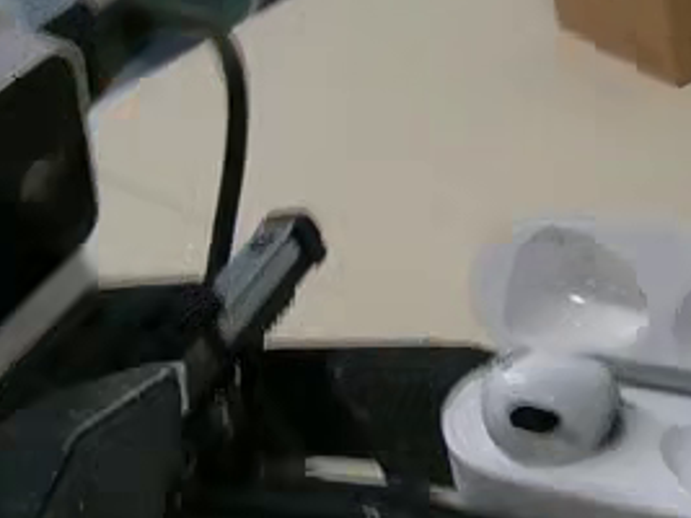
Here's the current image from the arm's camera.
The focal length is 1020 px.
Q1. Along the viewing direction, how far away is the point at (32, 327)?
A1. 0.183m, roughly.

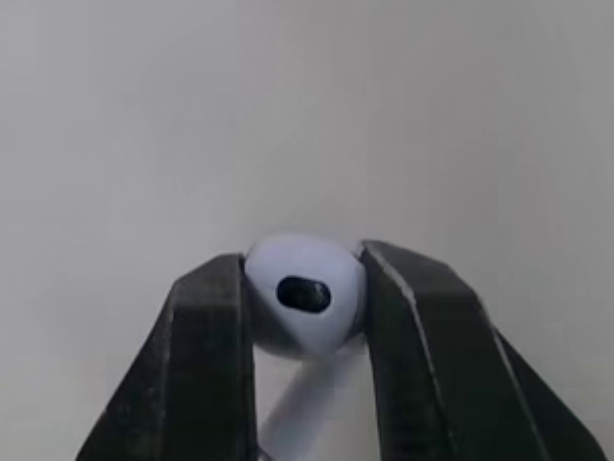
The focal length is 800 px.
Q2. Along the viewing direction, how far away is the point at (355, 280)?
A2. 0.095m, roughly.

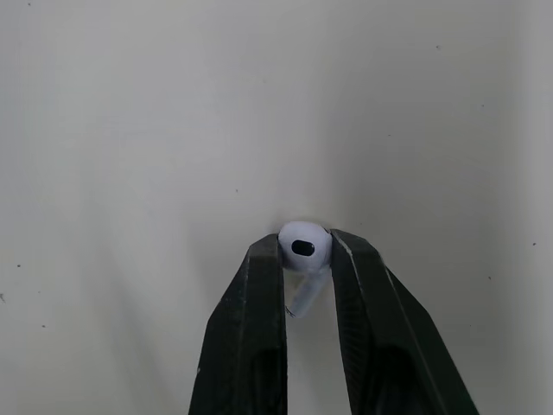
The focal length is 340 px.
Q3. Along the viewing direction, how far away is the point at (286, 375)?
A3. 0.062m, roughly.

